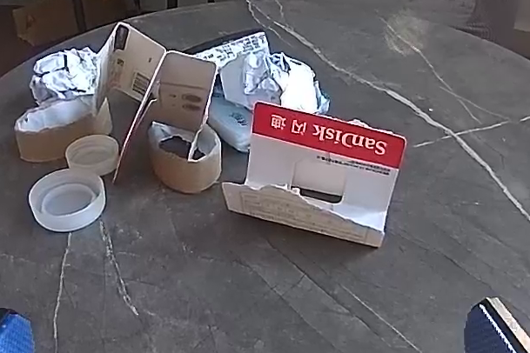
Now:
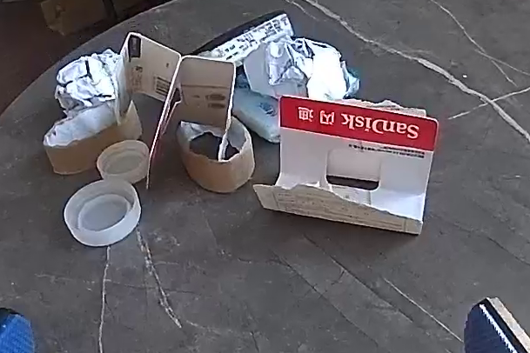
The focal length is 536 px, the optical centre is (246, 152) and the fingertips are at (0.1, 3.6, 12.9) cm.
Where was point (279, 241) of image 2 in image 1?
[241, 243]
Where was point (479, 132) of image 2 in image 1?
[441, 161]
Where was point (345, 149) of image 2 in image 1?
[313, 161]
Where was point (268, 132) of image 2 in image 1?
[238, 141]
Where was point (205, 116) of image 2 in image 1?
[178, 118]
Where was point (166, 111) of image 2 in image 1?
[142, 109]
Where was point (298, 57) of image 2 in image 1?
[275, 70]
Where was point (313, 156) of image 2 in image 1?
[281, 164]
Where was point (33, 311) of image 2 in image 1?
out of view
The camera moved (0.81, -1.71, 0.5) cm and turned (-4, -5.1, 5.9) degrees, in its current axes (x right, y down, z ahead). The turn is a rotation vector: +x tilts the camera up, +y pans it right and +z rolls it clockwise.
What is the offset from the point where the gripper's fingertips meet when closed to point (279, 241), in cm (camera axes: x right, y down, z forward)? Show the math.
In image 1: (241, 243)
Lens distortion: small
With the camera's turn undone = (241, 243) rotated by (4, 5.1, -5.9) degrees = (296, 203)
Shift in y = 203 - 241 = -38 px
Pixels from centre = 203 - 152 = 51 px
Depth = (focal length * move down - pixels from centre * move ahead) / shift = (536 * (-1.71) - 51 * 0.5) / (-38) = (-916.56 - 25.5) / (-38) = -942.06 / (-38) = 24.8 cm
Right of the camera = (x - centre x) * depth / focal length = (279 - 246) * 24.8 / 536 = 1.5 cm
Down from the camera = (y - centre y) * depth / focal length = (241 - 152) * 24.8 / 536 = 4.1 cm
Offset = (right, down, depth) - fingertips = (1.5, 4.1, 24.8) - (0.1, 3.6, 12.9) = (1.4, 0.5, 11.9) cm
Would closing now pinch that exact spot? no
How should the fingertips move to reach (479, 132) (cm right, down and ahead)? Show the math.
In image 1: (441, 161)
Lens distortion: significant, but it mostly cancels in the depth
With the camera's turn undone = (441, 161) rotated by (4, 5.1, -5.9) degrees = (495, 100)
Shift in y = 100 - 132 = -32 px
Pixels from centre = 100 - 152 = -52 px
Depth = (focal length * move down - pixels from centre * move ahead) / shift = (536 * (-1.71) - (-52) * 0.5) / (-32) = (-916.56 - (-26)) / (-32) = -890.56 / (-32) = 27.8 cm
Right of the camera: about 13.0 cm
Down from the camera: about -1.1 cm
Offset = (right, down, depth) - fingertips = (13.0, -1.1, 27.8) - (0.1, 3.6, 12.9) = (12.9, -4.7, 14.9) cm
Would closing now pinch that exact spot? no
